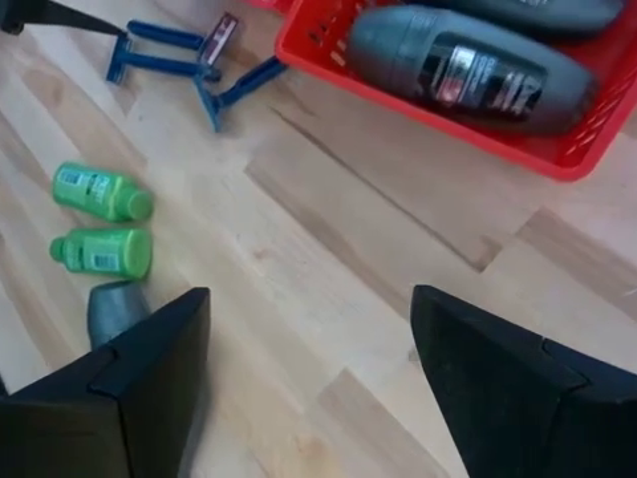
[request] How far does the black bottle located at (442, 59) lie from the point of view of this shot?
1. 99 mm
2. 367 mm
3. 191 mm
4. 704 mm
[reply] 3
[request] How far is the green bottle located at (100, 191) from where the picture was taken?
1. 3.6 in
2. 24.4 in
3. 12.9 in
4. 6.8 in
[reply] 3
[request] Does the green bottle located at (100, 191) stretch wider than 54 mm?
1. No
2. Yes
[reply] 1
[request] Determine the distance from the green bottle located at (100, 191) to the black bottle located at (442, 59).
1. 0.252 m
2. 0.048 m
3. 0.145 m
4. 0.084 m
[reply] 1
